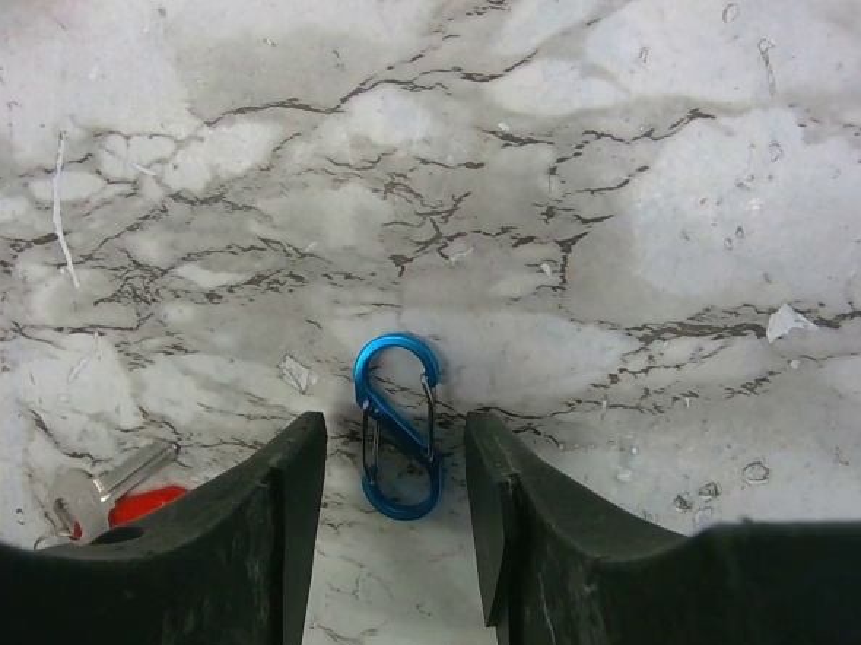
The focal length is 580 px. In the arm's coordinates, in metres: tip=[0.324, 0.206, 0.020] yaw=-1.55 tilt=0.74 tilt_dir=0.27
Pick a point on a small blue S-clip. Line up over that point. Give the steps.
Small blue S-clip: pixel (397, 426)
Going straight down, the gripper lands at: (401, 416)
Gap right in the picture ≈ -0.001 m
Gap up in the picture ≈ -0.003 m
Picture right, in the arm's axes = (cos(yaw), sin(yaw)) = (cos(-1.55), sin(-1.55)) = (0.021, -1.000)
Picture up, in the arm's axes = (-sin(yaw), cos(yaw)) = (1.000, 0.021)
Move = gap right × picture right + gap up × picture up = -0.001 × (0.021, -1.000) + (-0.003) × (1.000, 0.021) = (-0.003, 0.001) m
Goal = tip + move = (0.324, 0.206) + (-0.003, 0.001) = (0.321, 0.207) m
Length of the move = √((-0.003)² + 0.001²) = 0.003 m
Lined up already (within 0.02 m)? 0.003 < 0.02, so yes
